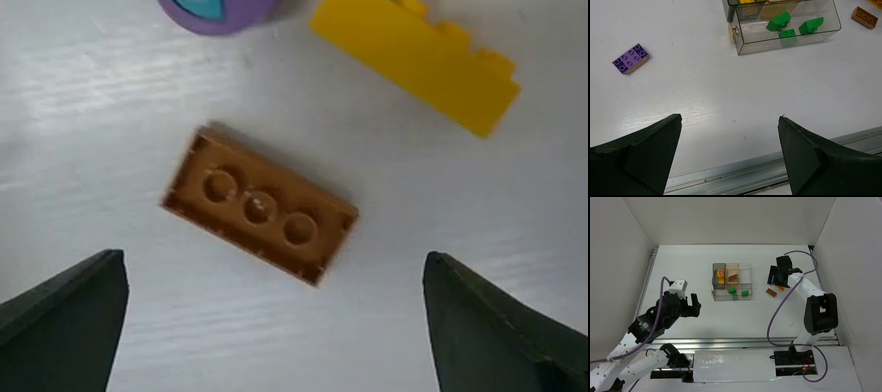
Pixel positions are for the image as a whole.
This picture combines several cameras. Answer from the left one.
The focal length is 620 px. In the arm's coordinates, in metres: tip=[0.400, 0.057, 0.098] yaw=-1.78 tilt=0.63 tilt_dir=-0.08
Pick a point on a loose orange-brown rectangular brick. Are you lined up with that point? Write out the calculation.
Loose orange-brown rectangular brick: pixel (260, 203)
Spot straight below the gripper: (301, 192)
Error right in the image ≈ -0.015 m
Error up in the image ≈ -0.005 m
Image right, in the arm's axes = (cos(yaw), sin(yaw)) = (cos(-1.78), sin(-1.78)) = (-0.208, -0.978)
Image up, in the arm's axes = (-sin(yaw), cos(yaw)) = (0.978, -0.208)
Move = error right × image right + error up × image up = -0.015 × (-0.208, -0.978) + (-0.005) × (0.978, -0.208) = (-0.002, 0.016) m
Goal = tip + move = (0.400, 0.057) + (-0.002, 0.016) = (0.398, 0.073) m
Distance to move = √((-0.002)² + 0.016²) = 0.016 m
Lined up (within 0.02 m)? 0.016 < 0.02, so yes
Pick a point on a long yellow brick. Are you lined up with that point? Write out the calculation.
Long yellow brick: pixel (414, 70)
Spot straight below the gripper: (301, 192)
Error right in the image ≈ 0.036 m
Error up in the image ≈ 0.043 m
Image right, in the arm's axes = (cos(yaw), sin(yaw)) = (cos(-1.78), sin(-1.78)) = (-0.208, -0.978)
Image up, in the arm's axes = (-sin(yaw), cos(yaw)) = (0.978, -0.208)
Move = error right × image right + error up × image up = 0.036 × (-0.208, -0.978) + 0.043 × (0.978, -0.208) = (0.035, -0.044) m
Goal = tip + move = (0.400, 0.057) + (0.035, -0.044) = (0.435, 0.013) m
Distance to move = √(0.035² + (-0.044)²) = 0.056 m
Lined up (within 0.02 m)? 0.056 ≥ 0.02, so no
